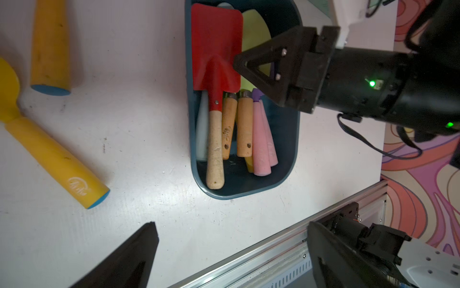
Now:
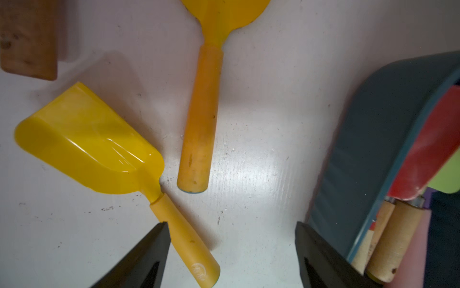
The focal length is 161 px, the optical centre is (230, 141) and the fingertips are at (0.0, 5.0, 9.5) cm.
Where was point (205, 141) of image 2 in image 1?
[53, 42]
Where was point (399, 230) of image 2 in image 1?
[242, 115]
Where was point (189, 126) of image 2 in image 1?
[35, 31]
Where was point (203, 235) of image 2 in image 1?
[89, 166]
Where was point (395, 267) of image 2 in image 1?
[249, 143]
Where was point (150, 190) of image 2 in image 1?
[4, 111]
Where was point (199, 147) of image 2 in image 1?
[47, 46]
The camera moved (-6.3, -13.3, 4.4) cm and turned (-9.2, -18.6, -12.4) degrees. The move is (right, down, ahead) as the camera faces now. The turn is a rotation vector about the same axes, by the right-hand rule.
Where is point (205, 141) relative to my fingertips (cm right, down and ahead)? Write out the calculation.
Match in image 1: (53, 42)
Lens distortion: small
Corrected for the turn = (53, 42) rotated by (9.2, 18.6, 12.4) degrees = (150, 4)
Parallax in y = 4 - 141 = -137 px
Pixels from centre = 4 - 141 = -137 px
Depth = (focal length × move down - pixels from centre × move ahead) / parallax = (161 × (-13.3) - (-137) × 4.4) / (-137) = (-2141.3 - (-602.8)) / (-137) = -1538.5 / (-137) = 11.2 cm
Right of the camera = (x - centre x) × depth / focal length = (205 - 230) × 11.2 / 161 = -1.7 cm
Down from the camera = (y - centre y) × depth / focal length = (141 - 141) × 11.2 / 161 = 0.0 cm
From the fingertips = (right, down, depth) - fingertips = (-1.7, 0.0, 11.2) - (0.0, 5.0, 9.5) = (-1.7, -5.0, 1.7) cm
Would closing now pinch that exact spot? no
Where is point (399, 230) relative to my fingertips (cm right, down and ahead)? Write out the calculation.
Match in image 1: (242, 115)
Lens distortion: small
Corrected for the turn = (242, 115) rotated by (9.2, 18.6, 12.4) degrees = (309, 94)
Parallax in y = 94 - 230 = -136 px
Pixels from centre = 94 - 141 = -47 px
Depth = (focal length × move down - pixels from centre × move ahead) / parallax = (161 × (-13.3) - (-47) × 4.4) / (-136) = (-2141.3 - (-206.8)) / (-136) = -1934.5 / (-136) = 14.2 cm
Right of the camera ≈ 14.9 cm
Down from the camera ≈ 7.3 cm
From the fingertips = (right, down, depth) - fingertips = (14.9, 7.3, 14.2) - (0.0, 5.0, 9.5) = (14.9, 2.3, 4.7) cm
Would closing now pinch that exact spot? no
